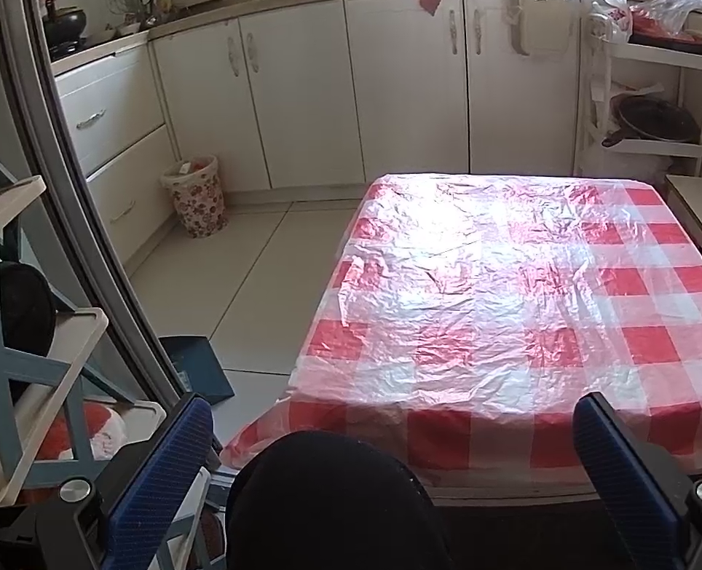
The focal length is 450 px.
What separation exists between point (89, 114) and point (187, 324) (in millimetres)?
728

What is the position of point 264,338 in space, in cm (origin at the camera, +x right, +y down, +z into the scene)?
(-22.6, 13.9, 115.2)

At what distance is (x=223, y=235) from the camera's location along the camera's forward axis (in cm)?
160.6

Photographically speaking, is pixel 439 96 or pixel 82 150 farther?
pixel 439 96

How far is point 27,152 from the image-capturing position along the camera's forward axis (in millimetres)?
432

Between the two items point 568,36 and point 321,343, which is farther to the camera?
point 568,36

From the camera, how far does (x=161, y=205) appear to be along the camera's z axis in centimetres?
157.6

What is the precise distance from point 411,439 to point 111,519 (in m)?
0.338

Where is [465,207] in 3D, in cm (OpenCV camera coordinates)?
(17.4, -11.9, 66.0)

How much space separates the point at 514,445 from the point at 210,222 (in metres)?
1.468

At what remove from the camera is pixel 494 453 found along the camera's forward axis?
36.0cm

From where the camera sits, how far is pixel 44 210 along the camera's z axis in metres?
0.465

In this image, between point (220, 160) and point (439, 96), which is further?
point (220, 160)

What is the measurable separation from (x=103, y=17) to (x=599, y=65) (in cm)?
213.3

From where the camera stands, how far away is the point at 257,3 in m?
1.253

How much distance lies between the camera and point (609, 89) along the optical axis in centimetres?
101.3

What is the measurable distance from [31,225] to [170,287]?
3.010 feet

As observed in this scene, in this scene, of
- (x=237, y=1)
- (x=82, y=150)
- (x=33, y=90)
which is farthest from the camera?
(x=237, y=1)

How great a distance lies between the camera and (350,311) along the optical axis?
503mm

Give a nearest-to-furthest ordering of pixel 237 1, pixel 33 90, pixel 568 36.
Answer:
1. pixel 33 90
2. pixel 568 36
3. pixel 237 1

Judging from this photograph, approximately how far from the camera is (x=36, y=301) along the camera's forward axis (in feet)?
1.185

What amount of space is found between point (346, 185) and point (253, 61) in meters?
0.568

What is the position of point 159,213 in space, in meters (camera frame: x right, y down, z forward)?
(-0.723, -0.260, 1.560)
